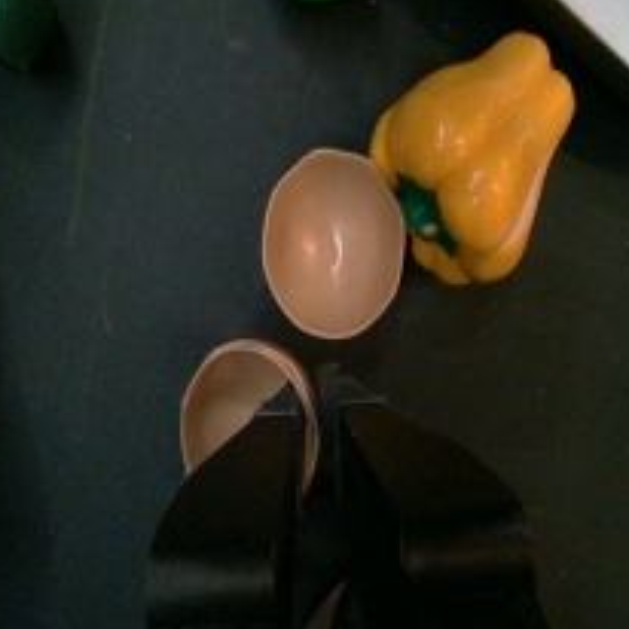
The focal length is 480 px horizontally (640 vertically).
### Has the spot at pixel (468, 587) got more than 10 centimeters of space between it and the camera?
Nope

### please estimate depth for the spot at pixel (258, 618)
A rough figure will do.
The camera is 7 centimeters from the spot at pixel (258, 618).

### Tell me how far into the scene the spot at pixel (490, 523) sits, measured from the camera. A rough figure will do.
Roughly 7 centimeters from the viewpoint.

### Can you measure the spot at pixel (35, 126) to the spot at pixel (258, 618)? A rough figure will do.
approx 15 centimeters

